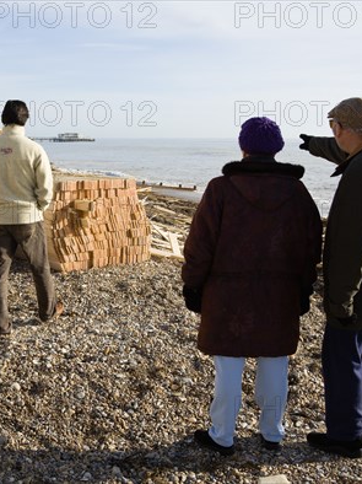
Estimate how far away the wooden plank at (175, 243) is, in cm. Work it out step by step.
Opposite edges: (171, 232), (179, 257)
Physical span ≈ 41.7 cm
Apparent span = √((179 − 171)² + (257 − 232)²) = 26 px
Focal length ≈ 600 px
Depth = focal length × physical span ÷ apparent span = 600 × 41.7 ÷ 26 = 962.3 cm
